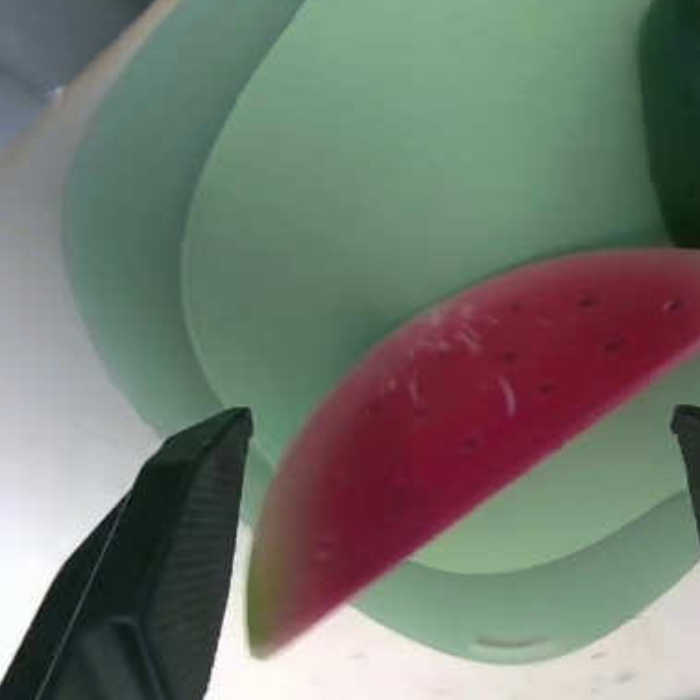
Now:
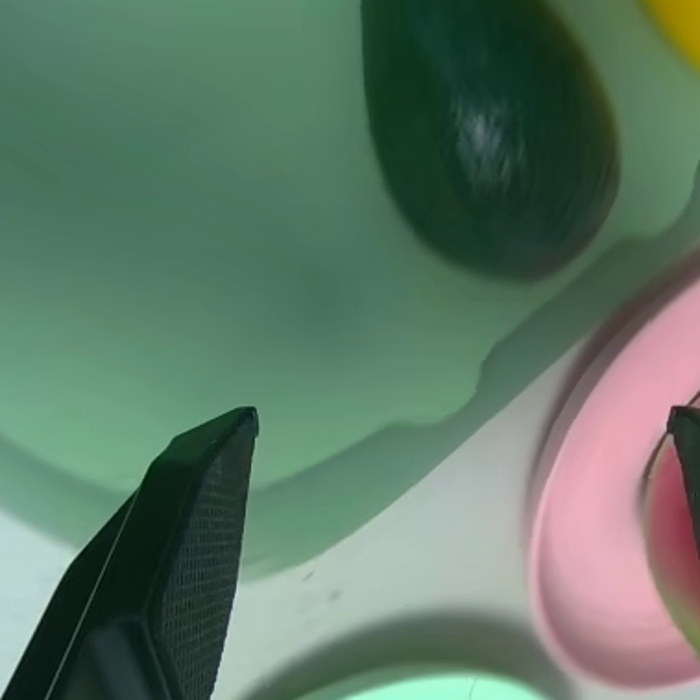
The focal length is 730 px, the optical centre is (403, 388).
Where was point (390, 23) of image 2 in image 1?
[678, 86]
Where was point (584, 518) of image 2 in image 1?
out of view
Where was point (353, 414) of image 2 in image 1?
[640, 482]
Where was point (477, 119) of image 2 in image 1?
out of view
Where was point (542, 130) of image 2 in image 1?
out of view
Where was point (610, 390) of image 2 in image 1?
out of view
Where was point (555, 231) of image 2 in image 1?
out of view
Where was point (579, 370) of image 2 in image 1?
out of view
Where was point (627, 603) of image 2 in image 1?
out of view
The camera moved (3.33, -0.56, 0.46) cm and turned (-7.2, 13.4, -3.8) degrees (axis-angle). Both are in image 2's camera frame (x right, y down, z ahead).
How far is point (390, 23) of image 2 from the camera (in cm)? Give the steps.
In image 1: (678, 86)
Lens distortion: small
With the camera's turn undone = (678, 86) rotated by (7.2, -13.4, 3.8) degrees = (528, 9)
Shift in x = 528 - 390 = 138 px
Pixels from centre = 528 - 403 = 125 px
Depth = (focal length * move right - pixels from centre * move ahead) / shift = (730 * 3.33 - 125 * 0.46) / 138 = (2430.9 - 57.5) / 138 = 2373.4 / 138 = 17.2 cm
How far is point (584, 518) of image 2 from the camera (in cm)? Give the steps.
In image 1: out of view, so can't triangulate
Depth ~ 27.2 cm
